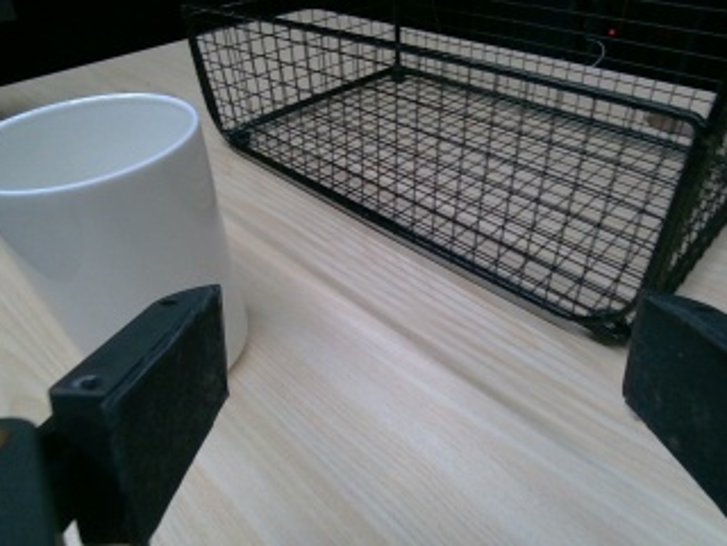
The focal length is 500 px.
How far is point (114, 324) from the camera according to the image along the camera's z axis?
0.547 feet

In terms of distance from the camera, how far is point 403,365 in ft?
0.696

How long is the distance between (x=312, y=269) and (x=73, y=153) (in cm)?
12.0

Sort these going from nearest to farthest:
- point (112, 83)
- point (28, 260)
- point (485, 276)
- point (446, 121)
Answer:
1. point (28, 260)
2. point (485, 276)
3. point (446, 121)
4. point (112, 83)

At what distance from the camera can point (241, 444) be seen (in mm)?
187

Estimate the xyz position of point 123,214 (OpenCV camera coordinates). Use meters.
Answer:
(-0.068, -0.017, 0.143)

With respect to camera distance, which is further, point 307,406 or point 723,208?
point 723,208

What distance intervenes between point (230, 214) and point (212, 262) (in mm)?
136

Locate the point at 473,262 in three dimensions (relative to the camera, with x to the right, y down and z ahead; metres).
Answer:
(0.056, -0.005, 0.249)

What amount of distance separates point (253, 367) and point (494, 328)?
0.358ft

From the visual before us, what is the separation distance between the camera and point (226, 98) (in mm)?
459

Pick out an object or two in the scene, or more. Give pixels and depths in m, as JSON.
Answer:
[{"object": "cup", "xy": [101, 210], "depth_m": 0.138}]

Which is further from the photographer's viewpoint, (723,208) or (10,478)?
(723,208)

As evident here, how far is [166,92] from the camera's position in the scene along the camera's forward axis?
0.481 m

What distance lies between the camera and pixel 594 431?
0.184 metres

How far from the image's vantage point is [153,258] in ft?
0.513

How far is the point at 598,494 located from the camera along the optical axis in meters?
0.166

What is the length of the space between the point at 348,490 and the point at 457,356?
0.074 meters
